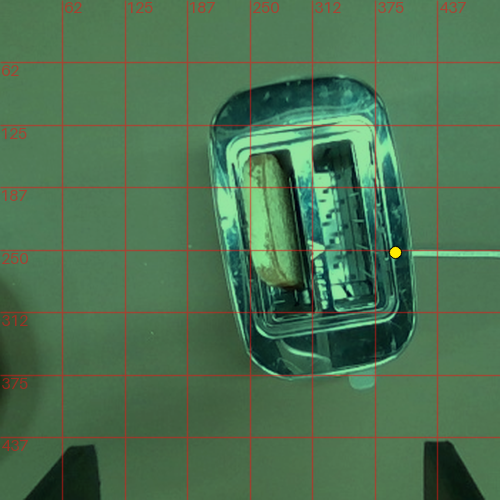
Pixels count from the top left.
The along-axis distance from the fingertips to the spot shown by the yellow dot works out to 293 mm.
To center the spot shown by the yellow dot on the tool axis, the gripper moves 93 mm to the right and 26 mm up.
